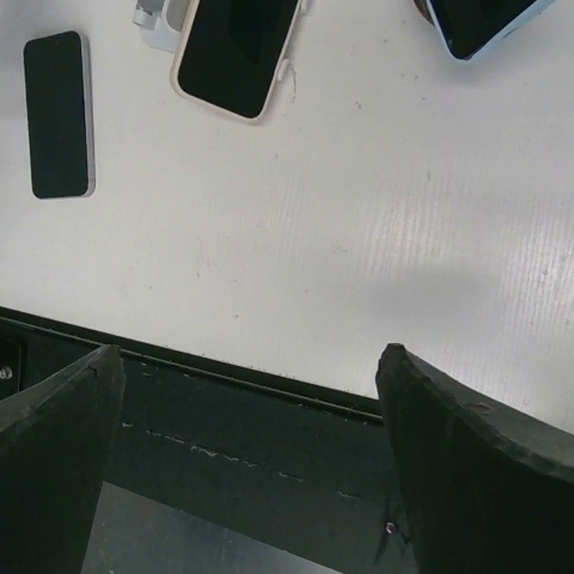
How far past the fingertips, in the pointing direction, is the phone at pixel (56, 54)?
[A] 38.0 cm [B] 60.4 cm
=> A
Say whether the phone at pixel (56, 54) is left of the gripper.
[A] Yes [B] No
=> A
